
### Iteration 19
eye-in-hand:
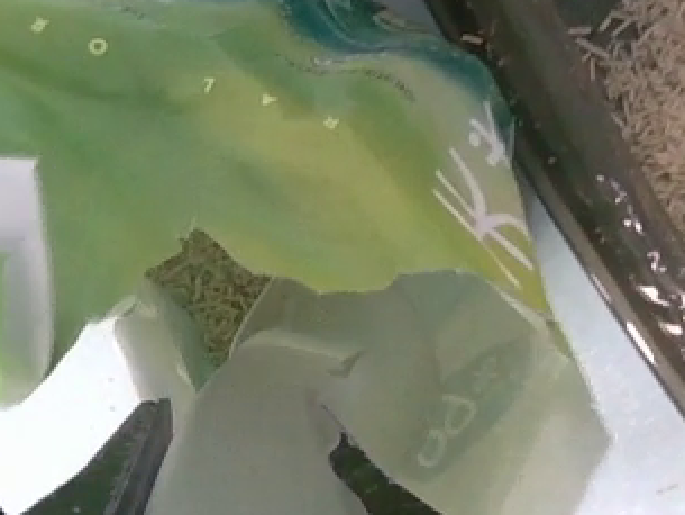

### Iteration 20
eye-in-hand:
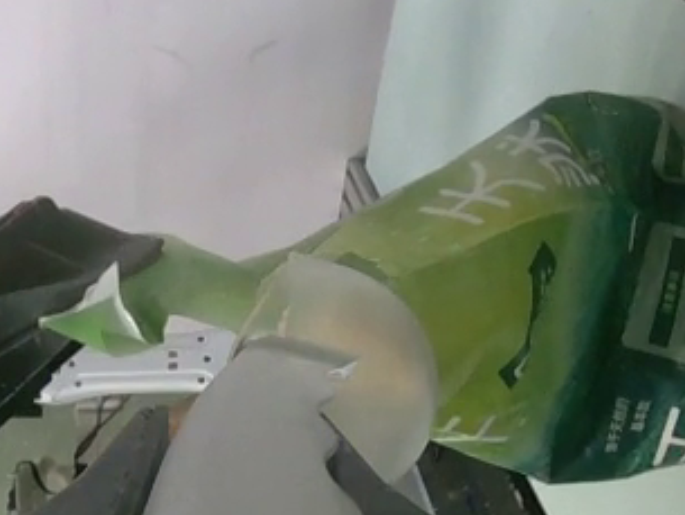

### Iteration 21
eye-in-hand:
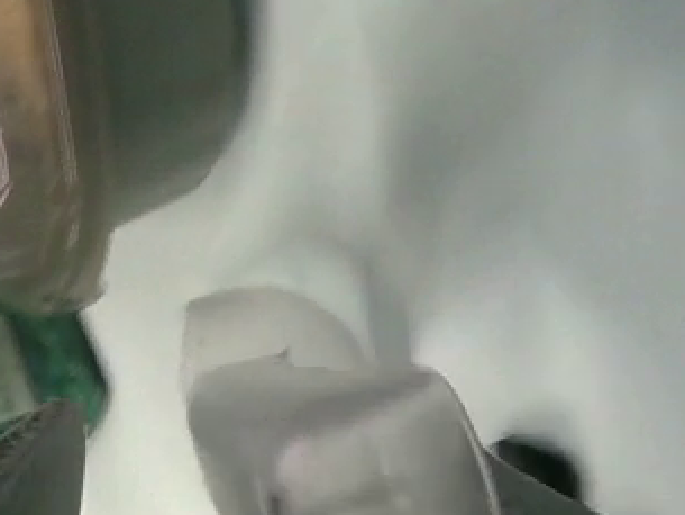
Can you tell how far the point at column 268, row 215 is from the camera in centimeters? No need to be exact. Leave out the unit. 25
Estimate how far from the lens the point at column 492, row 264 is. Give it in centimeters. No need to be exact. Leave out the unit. 19
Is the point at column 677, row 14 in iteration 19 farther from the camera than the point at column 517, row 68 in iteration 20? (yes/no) No.
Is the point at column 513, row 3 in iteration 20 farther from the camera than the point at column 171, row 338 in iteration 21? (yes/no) Yes.
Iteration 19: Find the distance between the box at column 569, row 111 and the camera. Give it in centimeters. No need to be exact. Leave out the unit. 28
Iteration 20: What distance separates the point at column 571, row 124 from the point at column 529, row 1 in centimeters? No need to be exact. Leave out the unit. 33
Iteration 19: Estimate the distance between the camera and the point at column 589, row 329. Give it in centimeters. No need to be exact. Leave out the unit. 37
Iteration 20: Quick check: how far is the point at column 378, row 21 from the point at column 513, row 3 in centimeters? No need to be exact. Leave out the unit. 32
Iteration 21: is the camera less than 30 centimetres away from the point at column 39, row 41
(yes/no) Yes.
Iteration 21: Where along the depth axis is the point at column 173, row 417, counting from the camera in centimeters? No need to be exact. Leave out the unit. 34
